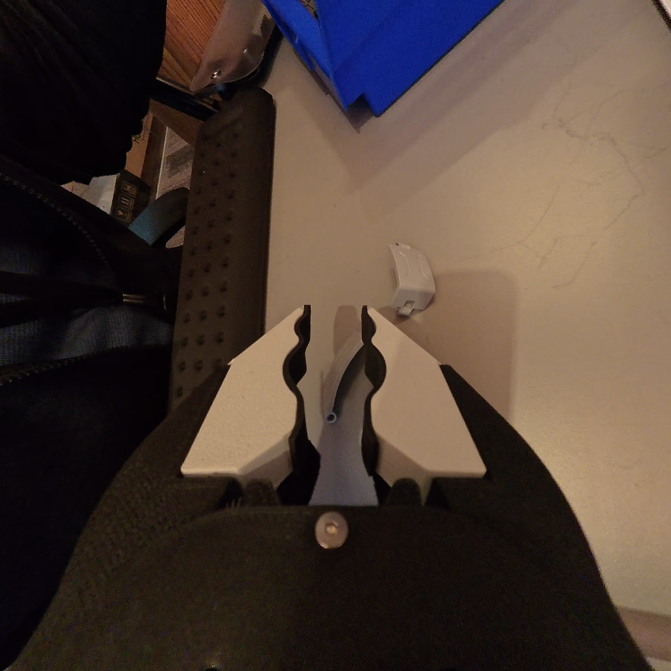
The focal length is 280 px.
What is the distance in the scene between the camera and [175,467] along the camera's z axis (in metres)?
0.063

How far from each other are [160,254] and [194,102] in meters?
0.217

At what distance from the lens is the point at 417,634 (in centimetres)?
3.9

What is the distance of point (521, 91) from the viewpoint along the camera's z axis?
168mm

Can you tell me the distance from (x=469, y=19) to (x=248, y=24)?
0.235m

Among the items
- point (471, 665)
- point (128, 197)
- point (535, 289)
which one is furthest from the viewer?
point (128, 197)

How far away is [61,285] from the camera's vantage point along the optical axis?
231 mm

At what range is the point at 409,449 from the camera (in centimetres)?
6.7

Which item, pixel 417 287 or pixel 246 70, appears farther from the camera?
pixel 246 70

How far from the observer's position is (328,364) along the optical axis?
19.9 cm

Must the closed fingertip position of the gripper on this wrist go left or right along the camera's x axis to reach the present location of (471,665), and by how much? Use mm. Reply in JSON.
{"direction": "right", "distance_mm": 17}

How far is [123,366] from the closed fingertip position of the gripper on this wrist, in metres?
0.212

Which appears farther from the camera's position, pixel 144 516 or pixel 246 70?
pixel 246 70

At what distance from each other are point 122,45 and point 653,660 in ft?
1.831

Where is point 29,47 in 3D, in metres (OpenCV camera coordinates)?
(-0.259, -0.244, 0.238)

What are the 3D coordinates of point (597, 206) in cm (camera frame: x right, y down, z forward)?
(13.2, -6.5, 14.2)

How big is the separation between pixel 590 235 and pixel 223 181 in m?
0.274

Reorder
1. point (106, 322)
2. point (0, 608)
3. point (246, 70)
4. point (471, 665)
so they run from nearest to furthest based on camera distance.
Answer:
point (471, 665) → point (0, 608) → point (106, 322) → point (246, 70)

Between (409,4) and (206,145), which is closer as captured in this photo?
(409,4)

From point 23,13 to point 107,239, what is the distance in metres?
0.178

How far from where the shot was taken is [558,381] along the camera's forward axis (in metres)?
0.138

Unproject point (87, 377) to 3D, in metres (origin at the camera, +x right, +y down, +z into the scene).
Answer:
(-0.200, 0.034, 0.228)

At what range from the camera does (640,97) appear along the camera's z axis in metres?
0.141

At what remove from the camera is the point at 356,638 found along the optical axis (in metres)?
0.038

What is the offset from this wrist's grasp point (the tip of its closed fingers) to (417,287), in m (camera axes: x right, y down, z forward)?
(0.046, -0.013, 0.009)

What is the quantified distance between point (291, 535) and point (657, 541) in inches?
6.31

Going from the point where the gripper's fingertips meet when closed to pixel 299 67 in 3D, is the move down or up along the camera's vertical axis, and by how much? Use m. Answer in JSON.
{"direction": "up", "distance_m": 0.239}
